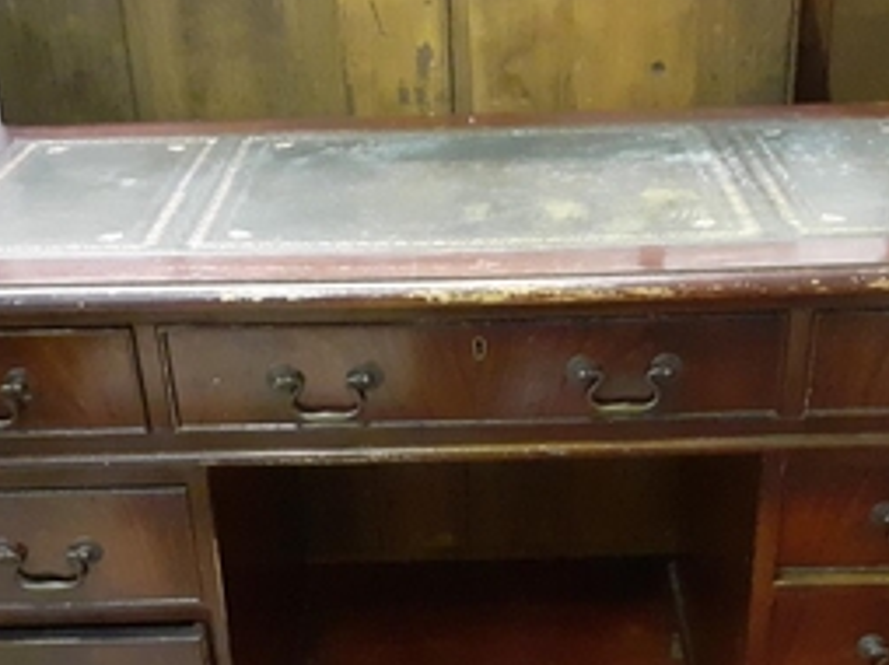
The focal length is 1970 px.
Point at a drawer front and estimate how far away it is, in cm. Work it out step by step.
Location: (474, 372)
Edges: (173, 379), (775, 365)
Size in pixels = √((775 - 173)² + (379 - 365)²) = 602 px
Actual size ≈ 50.9 cm
Distance from the camera = focal length · actual size / size in pixels = 1970 · 50.9 / 602 = 166.6 cm
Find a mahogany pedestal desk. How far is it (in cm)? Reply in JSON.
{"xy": [481, 320], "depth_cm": 164.9}
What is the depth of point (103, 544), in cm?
175.2
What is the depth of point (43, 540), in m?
1.747
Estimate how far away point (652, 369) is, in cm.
166.6
